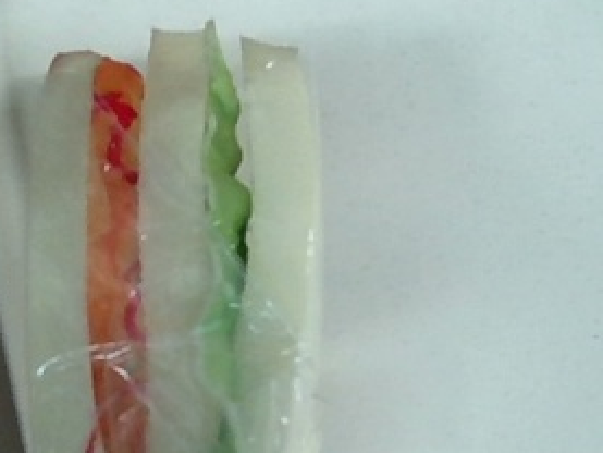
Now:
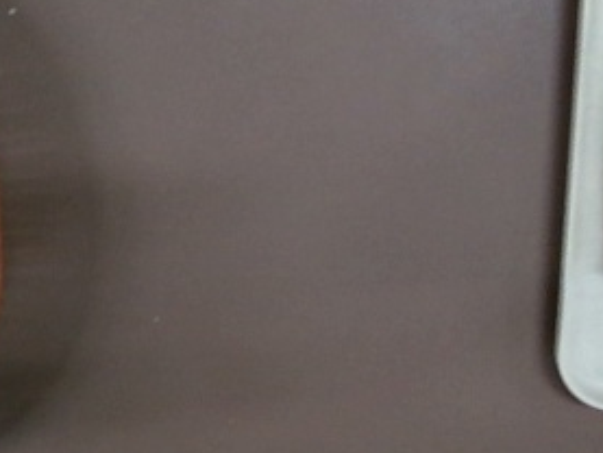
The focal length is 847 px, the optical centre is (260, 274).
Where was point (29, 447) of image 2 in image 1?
out of view
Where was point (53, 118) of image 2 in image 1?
out of view
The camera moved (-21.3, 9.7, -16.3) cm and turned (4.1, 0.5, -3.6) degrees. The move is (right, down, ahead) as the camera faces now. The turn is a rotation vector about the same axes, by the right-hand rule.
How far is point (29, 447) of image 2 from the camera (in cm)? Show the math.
Same point in image 1: out of view, so can't triangulate
Depth ≈ 43.0 cm
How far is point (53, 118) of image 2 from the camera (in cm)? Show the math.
Same point in image 1: out of view, so can't triangulate
Depth ≈ 38.6 cm
